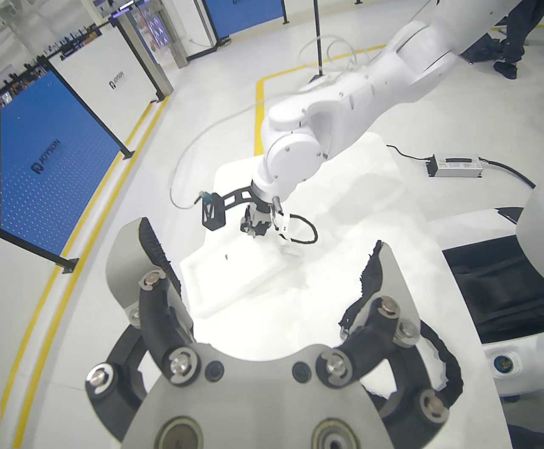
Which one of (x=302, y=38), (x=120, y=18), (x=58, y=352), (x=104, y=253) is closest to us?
(x=58, y=352)

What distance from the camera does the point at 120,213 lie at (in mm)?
1948

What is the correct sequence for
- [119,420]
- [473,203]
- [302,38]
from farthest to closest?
[302,38], [473,203], [119,420]

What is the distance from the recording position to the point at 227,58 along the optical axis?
358.6 cm

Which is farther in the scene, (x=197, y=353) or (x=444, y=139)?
(x=444, y=139)

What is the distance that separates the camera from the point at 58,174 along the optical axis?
1711 millimetres

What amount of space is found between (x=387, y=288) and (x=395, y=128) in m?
1.927

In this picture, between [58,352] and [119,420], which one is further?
[58,352]

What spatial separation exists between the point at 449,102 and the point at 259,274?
215.4cm

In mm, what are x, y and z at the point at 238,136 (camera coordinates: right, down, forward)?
(-228, -946, 2082)

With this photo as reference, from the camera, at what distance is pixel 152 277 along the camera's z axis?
85 millimetres

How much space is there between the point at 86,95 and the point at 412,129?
3147 millimetres

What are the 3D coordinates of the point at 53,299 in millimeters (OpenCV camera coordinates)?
(-1731, 594, 1584)

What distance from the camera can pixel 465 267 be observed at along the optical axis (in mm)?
710

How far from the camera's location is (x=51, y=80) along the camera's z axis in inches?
65.38

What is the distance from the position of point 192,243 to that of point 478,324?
151.0 cm

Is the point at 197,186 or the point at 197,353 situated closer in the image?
the point at 197,353

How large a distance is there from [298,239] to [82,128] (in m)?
2.609

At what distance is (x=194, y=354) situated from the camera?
0.062m

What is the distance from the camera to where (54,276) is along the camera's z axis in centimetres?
173.6

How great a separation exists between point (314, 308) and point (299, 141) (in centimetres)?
35.5

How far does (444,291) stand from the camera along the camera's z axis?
1.284 feet

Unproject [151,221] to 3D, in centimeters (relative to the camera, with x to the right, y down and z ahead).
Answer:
(-95.3, -6.0, 175.8)
